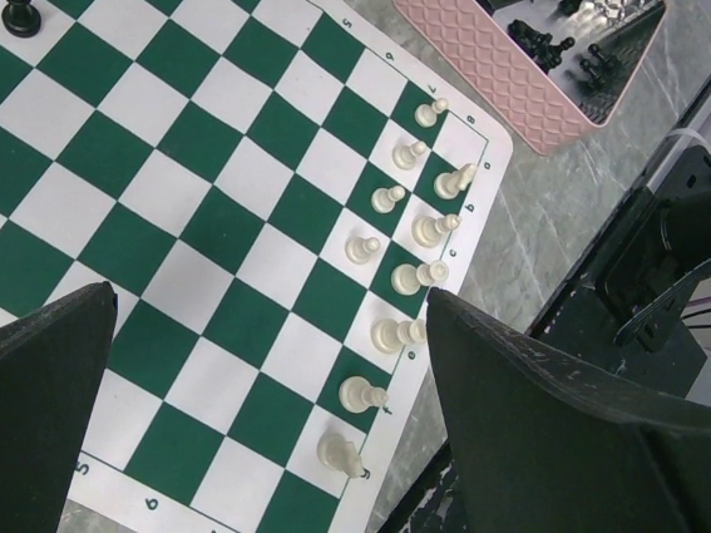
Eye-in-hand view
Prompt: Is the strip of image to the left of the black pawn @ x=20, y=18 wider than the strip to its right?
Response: no

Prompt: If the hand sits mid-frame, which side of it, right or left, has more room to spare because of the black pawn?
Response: right

